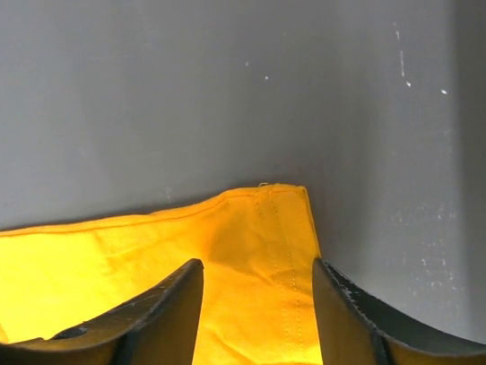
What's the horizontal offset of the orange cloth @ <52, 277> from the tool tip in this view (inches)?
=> Left 4.3 in.
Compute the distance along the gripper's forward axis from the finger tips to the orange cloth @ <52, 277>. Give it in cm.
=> 1.3 cm.
